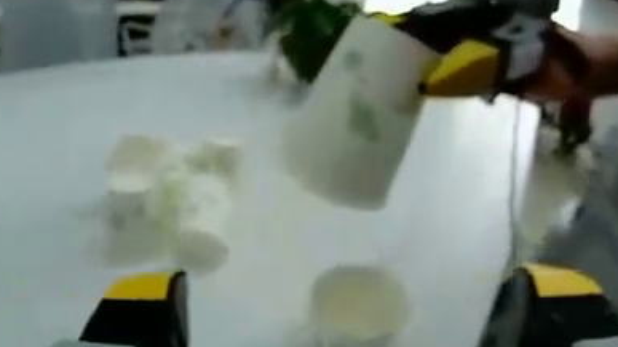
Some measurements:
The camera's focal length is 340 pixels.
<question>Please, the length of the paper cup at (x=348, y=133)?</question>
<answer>approx. 8.6cm</answer>
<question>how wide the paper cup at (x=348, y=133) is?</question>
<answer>approx. 5.4cm</answer>
